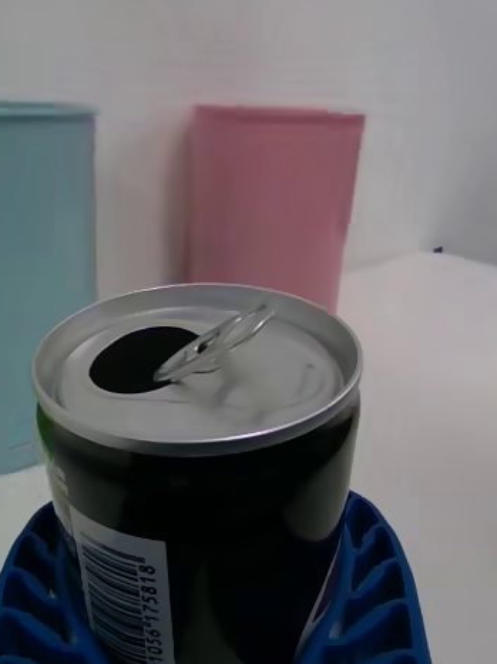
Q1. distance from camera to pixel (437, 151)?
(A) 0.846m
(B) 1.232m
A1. A

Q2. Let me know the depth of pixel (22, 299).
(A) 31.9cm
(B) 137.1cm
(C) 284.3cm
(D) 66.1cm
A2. A

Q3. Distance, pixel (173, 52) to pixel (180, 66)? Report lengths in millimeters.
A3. 14mm

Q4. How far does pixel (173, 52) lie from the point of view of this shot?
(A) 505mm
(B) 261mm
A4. A

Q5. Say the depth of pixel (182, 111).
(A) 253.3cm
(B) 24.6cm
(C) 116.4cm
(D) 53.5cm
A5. D

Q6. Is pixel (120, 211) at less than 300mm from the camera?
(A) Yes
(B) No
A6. B

